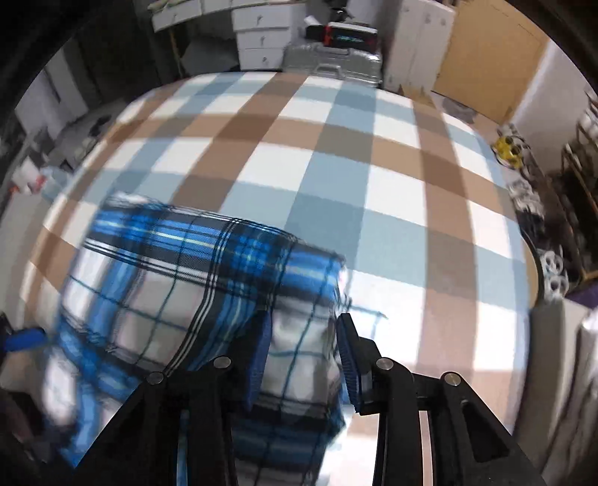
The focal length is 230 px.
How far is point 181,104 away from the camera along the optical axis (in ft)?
0.926

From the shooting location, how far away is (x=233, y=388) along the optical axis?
65mm

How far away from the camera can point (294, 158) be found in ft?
0.707

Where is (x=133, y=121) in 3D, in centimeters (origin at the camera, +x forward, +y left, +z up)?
(27.5, 31.2, 24.7)

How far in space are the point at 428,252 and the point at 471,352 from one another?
3.73 inches

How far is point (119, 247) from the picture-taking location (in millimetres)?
116

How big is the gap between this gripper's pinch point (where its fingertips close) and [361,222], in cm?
9.7

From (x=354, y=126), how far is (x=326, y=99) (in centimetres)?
8.0

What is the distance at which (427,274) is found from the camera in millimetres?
168

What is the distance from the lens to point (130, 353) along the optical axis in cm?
10.0

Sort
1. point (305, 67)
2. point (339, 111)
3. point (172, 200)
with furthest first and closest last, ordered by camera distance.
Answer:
point (305, 67) → point (339, 111) → point (172, 200)

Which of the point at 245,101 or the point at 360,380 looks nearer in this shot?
the point at 360,380

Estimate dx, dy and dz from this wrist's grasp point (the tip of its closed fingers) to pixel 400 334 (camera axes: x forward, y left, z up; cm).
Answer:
(2.0, -6.6, -1.9)

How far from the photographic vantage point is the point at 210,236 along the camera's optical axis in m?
0.116

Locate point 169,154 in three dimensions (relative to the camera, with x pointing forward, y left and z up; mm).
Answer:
(225, 165, 125)

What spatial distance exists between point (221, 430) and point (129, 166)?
321 millimetres

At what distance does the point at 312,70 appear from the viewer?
79.6 cm

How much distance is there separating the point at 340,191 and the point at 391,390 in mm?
171

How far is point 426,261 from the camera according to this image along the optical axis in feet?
0.565

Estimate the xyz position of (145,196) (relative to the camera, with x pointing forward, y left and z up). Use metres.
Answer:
(0.200, 0.174, 0.066)

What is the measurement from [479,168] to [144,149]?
18.10 inches

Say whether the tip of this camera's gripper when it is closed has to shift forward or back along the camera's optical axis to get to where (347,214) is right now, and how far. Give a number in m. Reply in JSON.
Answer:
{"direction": "forward", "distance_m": 0.059}

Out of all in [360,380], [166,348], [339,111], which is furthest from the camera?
[339,111]

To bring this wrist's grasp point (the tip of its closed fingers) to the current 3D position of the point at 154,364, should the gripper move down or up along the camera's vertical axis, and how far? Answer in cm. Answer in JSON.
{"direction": "down", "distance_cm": 2.4}

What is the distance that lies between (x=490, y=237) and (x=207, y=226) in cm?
25.8

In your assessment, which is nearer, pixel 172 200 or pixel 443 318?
pixel 443 318
